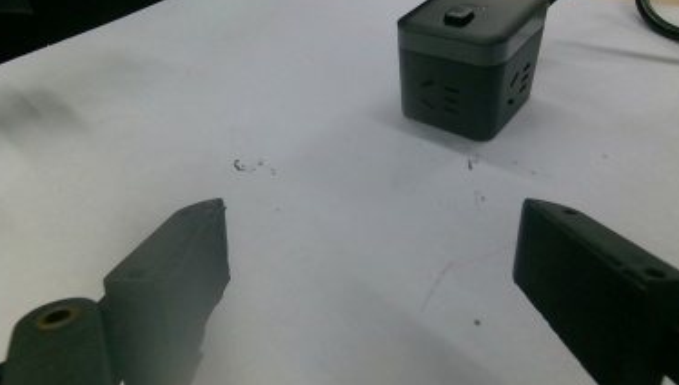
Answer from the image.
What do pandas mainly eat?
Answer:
Bamboo
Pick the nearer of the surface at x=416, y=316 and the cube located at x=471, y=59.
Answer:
the surface at x=416, y=316
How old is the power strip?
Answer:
The photo can't show how old the power strip is.
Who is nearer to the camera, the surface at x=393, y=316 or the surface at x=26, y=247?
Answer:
the surface at x=393, y=316
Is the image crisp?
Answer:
No, the image looks somewhat soft and grainy.
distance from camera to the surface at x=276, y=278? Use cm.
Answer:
17.2 cm
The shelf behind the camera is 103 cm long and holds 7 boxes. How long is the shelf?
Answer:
103 cm
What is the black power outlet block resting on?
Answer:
It is resting on a white surface with a few dark marks.
